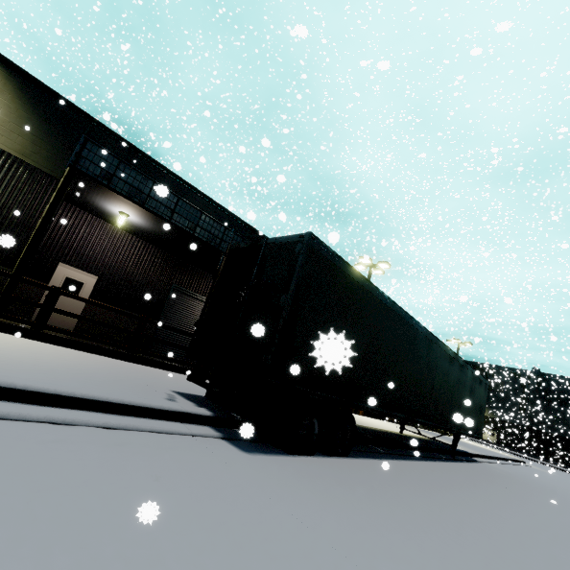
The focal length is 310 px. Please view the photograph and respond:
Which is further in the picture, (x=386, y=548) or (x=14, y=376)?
(x=14, y=376)

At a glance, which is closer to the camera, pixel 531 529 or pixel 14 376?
pixel 14 376

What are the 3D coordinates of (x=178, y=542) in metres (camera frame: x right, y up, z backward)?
(-0.75, -1.81, -2.08)

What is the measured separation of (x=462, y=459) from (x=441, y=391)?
4.97m

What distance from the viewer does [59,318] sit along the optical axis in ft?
40.8

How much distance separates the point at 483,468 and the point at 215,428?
42.7 ft

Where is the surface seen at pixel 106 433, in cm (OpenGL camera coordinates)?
(-222, -184, -370)

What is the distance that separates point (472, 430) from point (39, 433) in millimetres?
16058

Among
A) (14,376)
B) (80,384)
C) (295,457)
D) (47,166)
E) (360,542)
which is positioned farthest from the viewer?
(47,166)

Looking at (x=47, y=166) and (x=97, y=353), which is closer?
(x=97, y=353)

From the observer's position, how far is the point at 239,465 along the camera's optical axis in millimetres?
3991

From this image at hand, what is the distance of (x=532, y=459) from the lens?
39362mm

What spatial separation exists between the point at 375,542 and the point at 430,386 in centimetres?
805

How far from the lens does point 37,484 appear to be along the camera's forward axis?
227cm

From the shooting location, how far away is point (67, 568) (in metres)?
1.60

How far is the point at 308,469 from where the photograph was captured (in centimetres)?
482

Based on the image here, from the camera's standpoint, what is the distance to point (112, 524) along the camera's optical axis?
6.77ft

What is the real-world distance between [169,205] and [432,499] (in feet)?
44.4

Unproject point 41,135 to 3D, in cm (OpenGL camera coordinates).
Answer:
(-835, 509, -1049)

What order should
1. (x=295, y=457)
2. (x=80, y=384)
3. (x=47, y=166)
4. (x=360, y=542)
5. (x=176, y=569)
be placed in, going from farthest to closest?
(x=47, y=166), (x=295, y=457), (x=80, y=384), (x=360, y=542), (x=176, y=569)

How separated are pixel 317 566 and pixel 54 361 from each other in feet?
19.4

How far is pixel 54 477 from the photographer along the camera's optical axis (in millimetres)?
2412

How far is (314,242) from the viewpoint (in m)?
5.77
